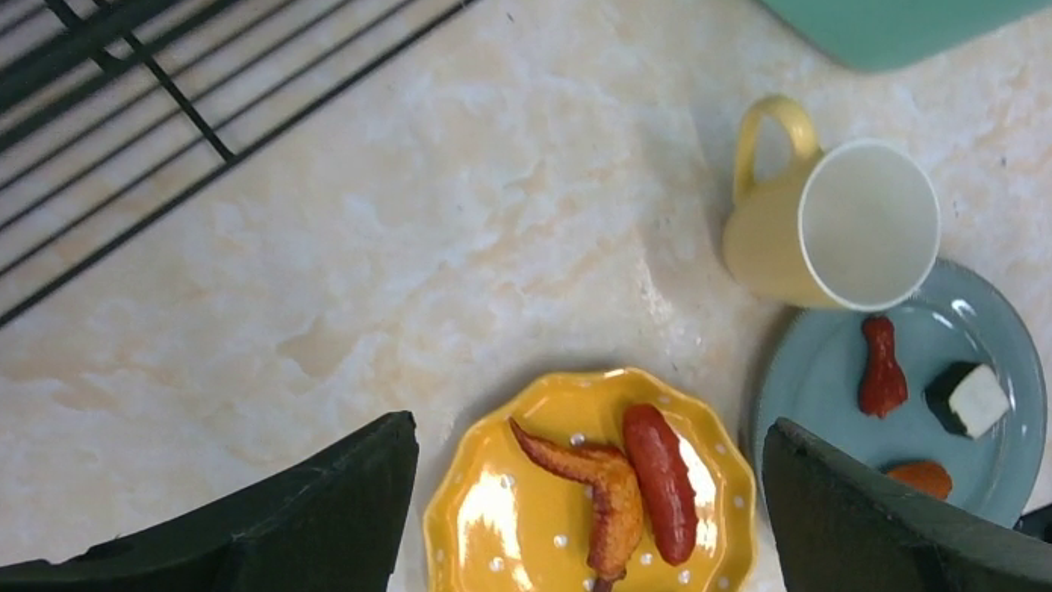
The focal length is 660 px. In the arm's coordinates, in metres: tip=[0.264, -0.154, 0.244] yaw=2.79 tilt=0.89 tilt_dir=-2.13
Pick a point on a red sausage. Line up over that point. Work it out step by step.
Red sausage: at (645, 429)
Spot straight below the gripper: (486, 382)
Error right in the image ≈ 0.084 m
Error up in the image ≈ -0.025 m
Image right, in the arm's axes = (cos(yaw), sin(yaw)) = (cos(2.79), sin(2.79)) = (-0.939, 0.344)
Image up, in the arm's axes = (-sin(yaw), cos(yaw)) = (-0.344, -0.939)
Move = error right × image right + error up × image up = 0.084 × (-0.939, 0.344) + (-0.025) × (-0.344, -0.939) = (-0.070, 0.052) m
Target = tip + move = (0.264, -0.154) + (-0.070, 0.052) = (0.194, -0.102) m
Length of the move = √((-0.070)² + 0.052²) = 0.087 m
Lined up to begin with (within 0.02 m)? 0.087 ≥ 0.02, so no
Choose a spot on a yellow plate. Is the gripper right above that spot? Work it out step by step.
Yellow plate: at (507, 515)
Spot straight below the gripper: (486, 382)
Error right in the image ≈ 0.012 m
Error up in the image ≈ -0.076 m
Image right, in the arm's axes = (cos(yaw), sin(yaw)) = (cos(2.79), sin(2.79)) = (-0.939, 0.344)
Image up, in the arm's axes = (-sin(yaw), cos(yaw)) = (-0.344, -0.939)
Move = error right × image right + error up × image up = 0.012 × (-0.939, 0.344) + (-0.076) × (-0.344, -0.939) = (0.015, 0.075) m
Target = tip + move = (0.264, -0.154) + (0.015, 0.075) = (0.279, -0.079) m
Length of the move = √(0.015² + 0.075²) = 0.076 m
Lined up (within 0.02 m)? 0.076 ≥ 0.02, so no
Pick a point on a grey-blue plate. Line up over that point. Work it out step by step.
Grey-blue plate: at (957, 323)
Spot straight below the gripper: (486, 382)
Error right in the image ≈ 0.310 m
Error up in the image ≈ 0.036 m
Image right, in the arm's axes = (cos(yaw), sin(yaw)) = (cos(2.79), sin(2.79)) = (-0.939, 0.344)
Image up, in the arm's axes = (-sin(yaw), cos(yaw)) = (-0.344, -0.939)
Move = error right × image right + error up × image up = 0.310 × (-0.939, 0.344) + 0.036 × (-0.344, -0.939) = (-0.303, 0.073) m
Target = tip + move = (0.264, -0.154) + (-0.303, 0.073) = (-0.039, -0.081) m
Length of the move = √((-0.303)² + 0.073²) = 0.312 m
Lined up to begin with (within 0.02 m)? 0.312 ≥ 0.02, so no
